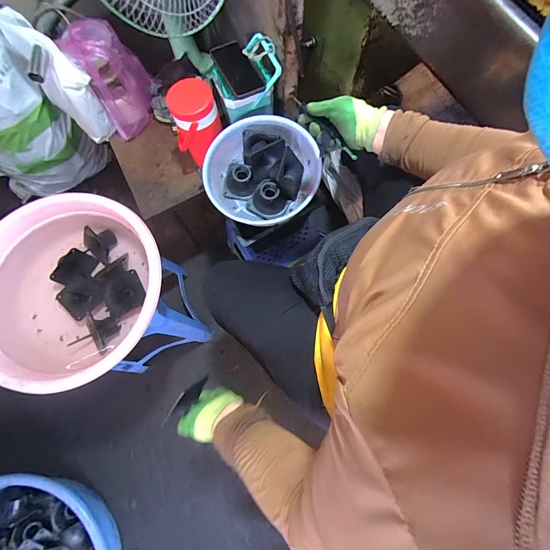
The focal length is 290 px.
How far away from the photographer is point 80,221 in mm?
742

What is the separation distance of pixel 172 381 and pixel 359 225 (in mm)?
946

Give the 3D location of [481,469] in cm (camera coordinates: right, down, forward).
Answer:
(6.6, 6.2, 9.5)

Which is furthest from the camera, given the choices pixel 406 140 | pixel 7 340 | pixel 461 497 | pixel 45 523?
pixel 45 523

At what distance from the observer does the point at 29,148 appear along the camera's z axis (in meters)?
1.014

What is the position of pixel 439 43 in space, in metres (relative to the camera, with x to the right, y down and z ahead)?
(0.303, -0.426, 0.544)

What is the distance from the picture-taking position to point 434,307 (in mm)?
148

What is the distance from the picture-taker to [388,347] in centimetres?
15.8

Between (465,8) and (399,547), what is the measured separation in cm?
71.6

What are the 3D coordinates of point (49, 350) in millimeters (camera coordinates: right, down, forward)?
(-537, 180, 702)

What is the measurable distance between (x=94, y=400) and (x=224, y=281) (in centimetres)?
81.1

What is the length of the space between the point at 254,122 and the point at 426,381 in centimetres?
69.9

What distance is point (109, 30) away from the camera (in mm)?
715

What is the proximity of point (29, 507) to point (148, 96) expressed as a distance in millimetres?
1279

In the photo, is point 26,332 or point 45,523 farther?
point 45,523

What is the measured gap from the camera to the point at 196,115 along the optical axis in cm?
65.8

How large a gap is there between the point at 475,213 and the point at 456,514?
0.501ft

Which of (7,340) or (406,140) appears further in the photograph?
(7,340)

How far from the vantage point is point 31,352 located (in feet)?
2.277

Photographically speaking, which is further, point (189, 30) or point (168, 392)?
point (168, 392)

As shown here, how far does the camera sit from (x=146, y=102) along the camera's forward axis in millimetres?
844

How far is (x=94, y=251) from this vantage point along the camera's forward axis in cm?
74.5

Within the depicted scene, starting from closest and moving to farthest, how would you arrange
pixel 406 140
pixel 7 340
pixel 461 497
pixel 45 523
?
pixel 461 497 < pixel 406 140 < pixel 7 340 < pixel 45 523
